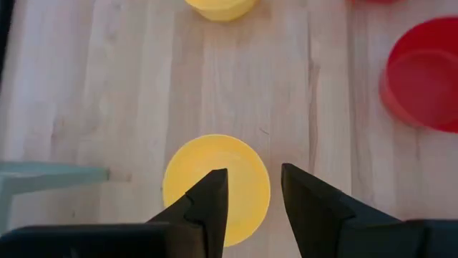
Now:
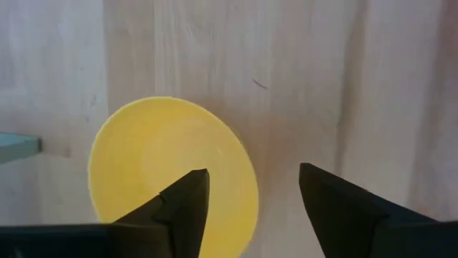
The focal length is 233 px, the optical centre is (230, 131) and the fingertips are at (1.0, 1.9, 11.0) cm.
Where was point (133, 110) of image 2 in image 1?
[196, 144]
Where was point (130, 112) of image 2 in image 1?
[193, 145]
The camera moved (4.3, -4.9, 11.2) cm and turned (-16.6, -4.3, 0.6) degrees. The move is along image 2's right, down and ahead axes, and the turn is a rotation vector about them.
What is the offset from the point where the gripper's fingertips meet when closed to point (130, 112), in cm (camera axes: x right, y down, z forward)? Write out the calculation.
Match in image 1: (193, 145)
Lens distortion: small
Without the rotation = (193, 145) rotated by (16.6, 4.3, -0.6) degrees = (210, 77)
Parallax in x = 210 - 130 = 80 px
Pixels from centre = 210 - 230 = -20 px
Depth = (focal length × move right - pixels from centre × move ahead) / parallax = (233 × 4.3 - (-20) × 11.2) / 80 = (1001.9 - (-224)) / 80 = 1225.9 / 80 = 15.3 cm
Right of the camera = (x - centre x) × depth / focal length = (130 - 230) × 15.3 / 233 = -6.6 cm
Down from the camera = (y - centre y) × depth / focal length = (112 - 131) × 15.3 / 233 = -1.2 cm
Offset = (right, down, depth) - fingertips = (-6.6, -1.2, 15.3) - (1.0, 1.9, 11.0) = (-7.6, -3.1, 4.3) cm
Would the fingertips close on that exact spot? no
